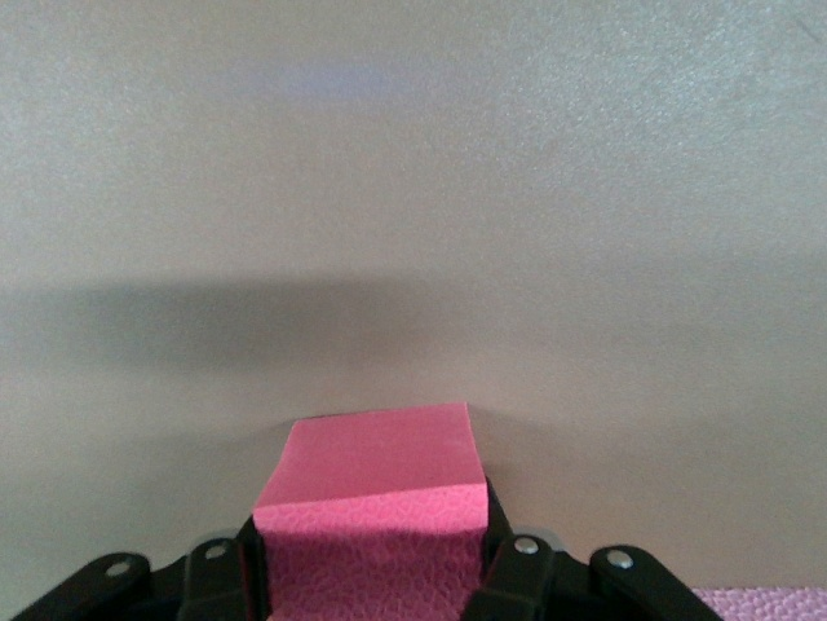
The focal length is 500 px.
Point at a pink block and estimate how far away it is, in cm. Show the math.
Pixel: (371, 507)
Endpoints: (253, 512), (486, 512)
Size in the image = 486 - 253 = 233 px
True size ≈ 5.7 cm
Depth = focal length · true size / size in the image = 500 · 5.7 / 233 = 12.2 cm
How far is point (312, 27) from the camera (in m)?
0.150
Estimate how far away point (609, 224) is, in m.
0.158
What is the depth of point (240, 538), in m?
0.120
